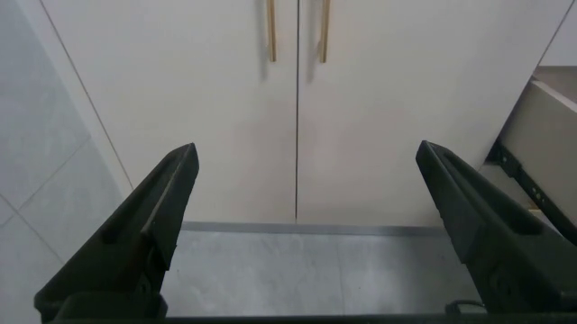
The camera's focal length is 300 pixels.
Operator: Looking at this photo, what's the depth of the cabinet doors at (x=379, y=117)?
Robot: ~52.7 centimeters
Operator: Estimate how far from the lens point (x=498, y=33) is.
Robot: ~42.3 centimeters
Operator: Give an estimate of the distance between the cabinet doors at (x=379, y=117) and point (x=318, y=256).
Robot: ~43.9 centimeters
Operator: Please report the distance between the lens and point (x=225, y=51).
Robot: ~45.6 centimeters
Operator: Camera-to-point (x=491, y=170) range?
Robot: ~59.6 centimeters
Operator: What depth does the camera see point (x=370, y=280) at?
Robot: ~74.6 centimeters
Operator: What distance separates point (x=318, y=256) from the camera?
Robot: ~80.2 centimeters
Operator: How far is point (x=370, y=280) from point (x=470, y=25)?
Robot: ~59.6 centimeters
